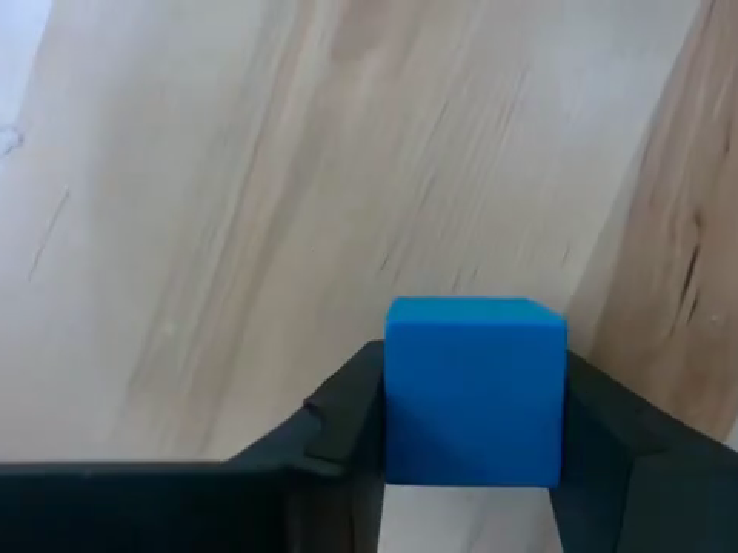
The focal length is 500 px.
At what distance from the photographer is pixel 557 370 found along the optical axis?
0.264 ft

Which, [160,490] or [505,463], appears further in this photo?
[505,463]

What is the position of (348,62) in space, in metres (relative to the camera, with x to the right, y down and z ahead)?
(-0.004, -0.046, 0.108)

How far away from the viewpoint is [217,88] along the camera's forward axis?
112mm

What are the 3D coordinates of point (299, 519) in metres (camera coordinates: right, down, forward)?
(-0.007, 0.023, 0.047)

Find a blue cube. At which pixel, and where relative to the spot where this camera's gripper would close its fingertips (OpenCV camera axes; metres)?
(477, 390), offset (-0.002, -0.001, -0.025)

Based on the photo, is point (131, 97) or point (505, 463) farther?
point (131, 97)

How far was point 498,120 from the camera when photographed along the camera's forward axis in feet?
0.34

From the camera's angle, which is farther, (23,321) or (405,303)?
(23,321)

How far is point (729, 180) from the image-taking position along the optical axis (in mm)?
97

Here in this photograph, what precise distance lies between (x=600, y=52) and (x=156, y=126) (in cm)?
9.7

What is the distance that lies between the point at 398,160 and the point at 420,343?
0.143 ft

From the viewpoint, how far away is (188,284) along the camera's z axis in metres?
0.12

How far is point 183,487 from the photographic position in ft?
0.12

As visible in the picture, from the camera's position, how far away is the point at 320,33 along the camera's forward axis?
0.354 feet

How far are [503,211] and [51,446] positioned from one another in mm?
121

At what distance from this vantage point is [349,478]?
6.4cm

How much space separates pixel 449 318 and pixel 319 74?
0.201ft
